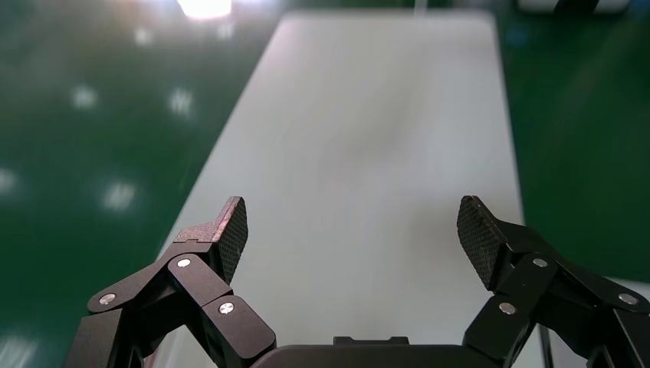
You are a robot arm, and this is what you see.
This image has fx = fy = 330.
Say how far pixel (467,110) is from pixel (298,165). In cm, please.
About 33.5 cm
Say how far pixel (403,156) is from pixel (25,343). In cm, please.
About 61.8 cm
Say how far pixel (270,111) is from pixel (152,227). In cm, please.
About 29.9 cm
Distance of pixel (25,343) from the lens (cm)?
About 45.0 cm
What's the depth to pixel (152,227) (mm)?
About 538 mm
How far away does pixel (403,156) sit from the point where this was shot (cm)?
About 57.9 cm
